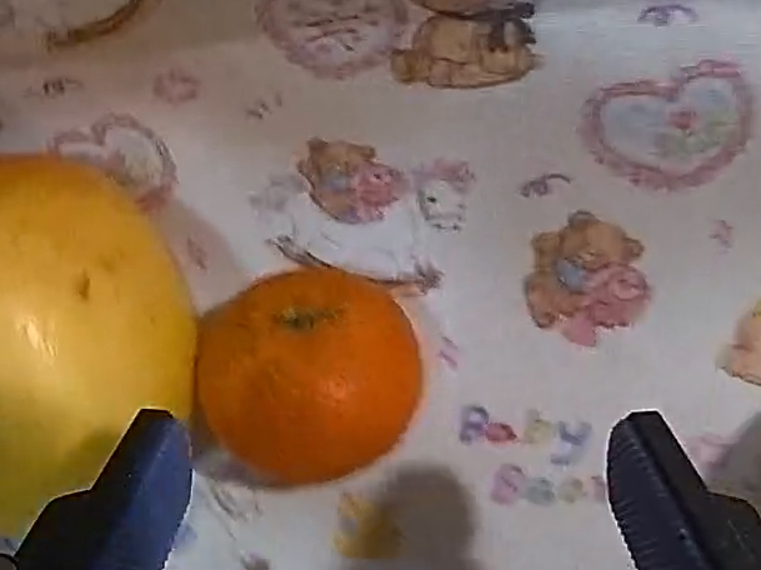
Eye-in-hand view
how wide would u say the tangerine at (308, 374) is
[a] 5.0 centimetres
[b] 8.3 centimetres
a
